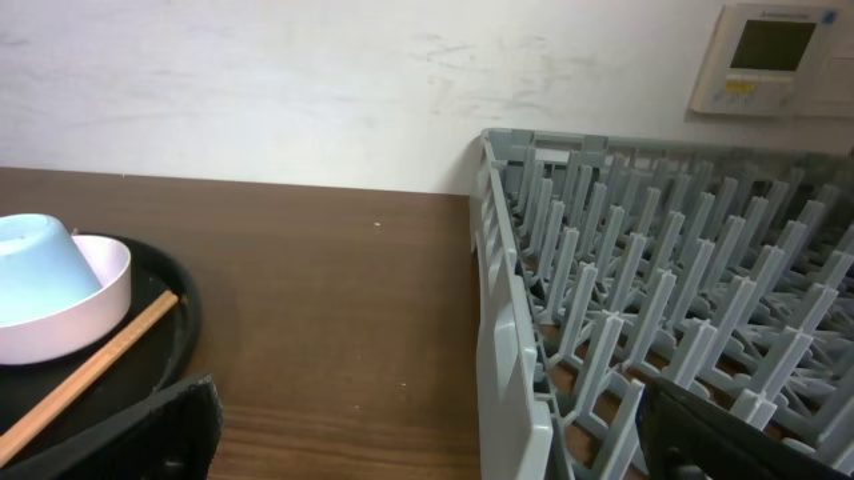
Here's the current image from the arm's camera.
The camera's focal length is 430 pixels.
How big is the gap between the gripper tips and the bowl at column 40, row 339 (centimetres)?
33.5 cm.
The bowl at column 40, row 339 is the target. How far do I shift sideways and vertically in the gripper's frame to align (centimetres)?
26.6 cm to the left / 11.6 cm down.
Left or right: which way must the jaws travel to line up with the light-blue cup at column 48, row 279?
Left.
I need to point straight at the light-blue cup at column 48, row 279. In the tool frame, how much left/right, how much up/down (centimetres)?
26.7 cm to the left / 8.1 cm down.
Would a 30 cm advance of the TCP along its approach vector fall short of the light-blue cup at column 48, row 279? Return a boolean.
False
